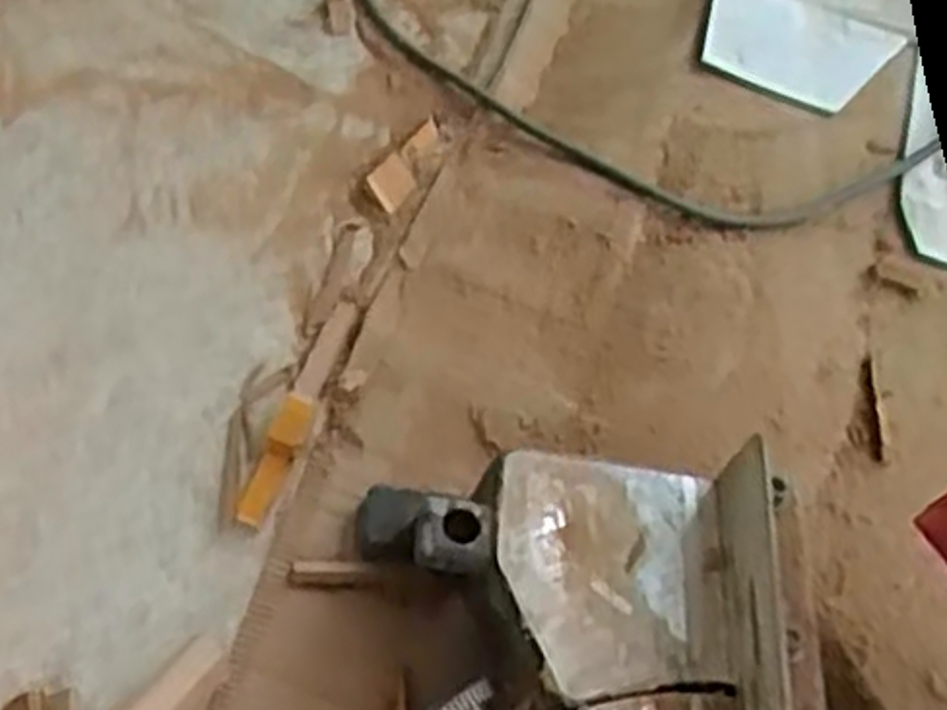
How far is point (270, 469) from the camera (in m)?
0.594
